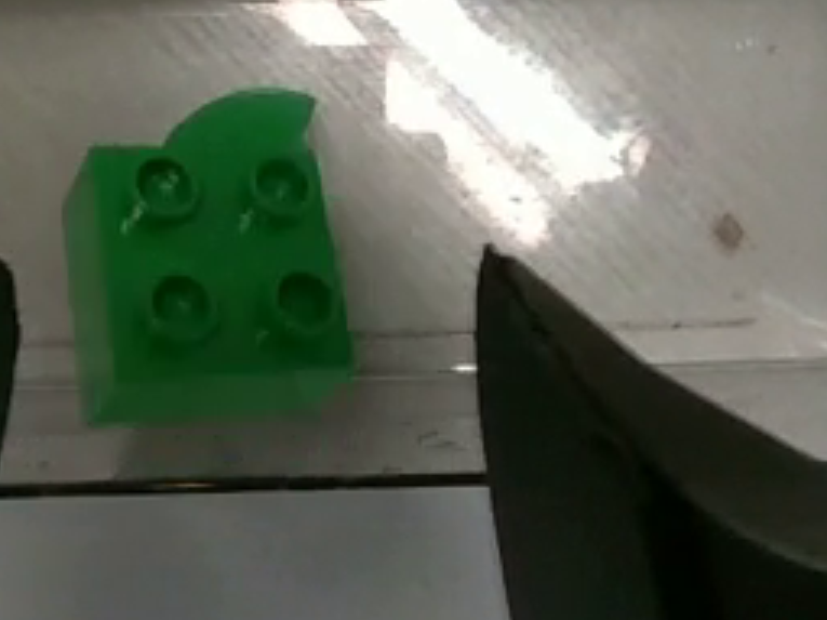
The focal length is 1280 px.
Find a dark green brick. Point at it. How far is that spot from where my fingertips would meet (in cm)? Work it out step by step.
Where the fingertips would meet: pixel (242, 284), depth ≈ 14.9 cm
Dark green brick: pixel (205, 280), depth ≈ 17.1 cm
Ahead = object depth - fingertip depth = 17.1 - 14.9 = 2.2 cm
Right of the fingertips ≈ -0.6 cm
Down from the fingertips ≈ 0.2 cm
Distance = sqrt(ahead^2 + right^2 + down^2) = sqrt(2.2^2 + (-0.6)^2 + 0.2^2) = 2.3 cm
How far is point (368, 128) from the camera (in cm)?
22.4
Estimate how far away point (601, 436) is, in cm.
9.1
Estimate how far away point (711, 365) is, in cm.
22.4
